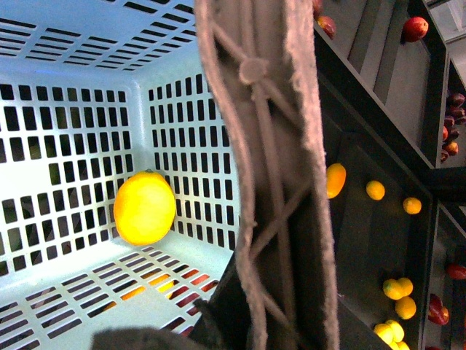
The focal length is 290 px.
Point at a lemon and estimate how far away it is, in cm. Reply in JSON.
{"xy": [145, 208], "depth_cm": 29.6}
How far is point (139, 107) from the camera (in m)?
0.33
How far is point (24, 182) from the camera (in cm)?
25.4
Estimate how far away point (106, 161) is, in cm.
31.7
